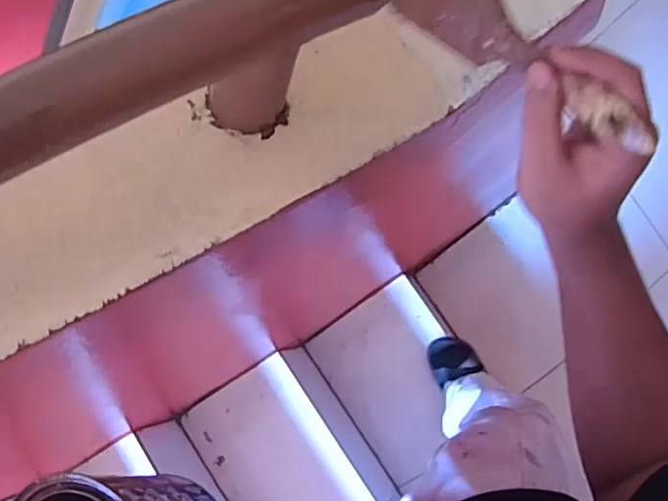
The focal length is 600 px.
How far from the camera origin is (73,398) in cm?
119.9

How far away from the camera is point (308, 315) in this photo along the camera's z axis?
1312 millimetres

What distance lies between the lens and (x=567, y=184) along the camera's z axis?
0.973 ft

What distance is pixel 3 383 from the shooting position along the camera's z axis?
3.837 ft

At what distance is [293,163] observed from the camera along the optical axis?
0.44 metres

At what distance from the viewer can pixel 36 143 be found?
0.935 ft

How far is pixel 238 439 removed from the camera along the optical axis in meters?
1.27

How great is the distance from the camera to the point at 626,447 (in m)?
0.33
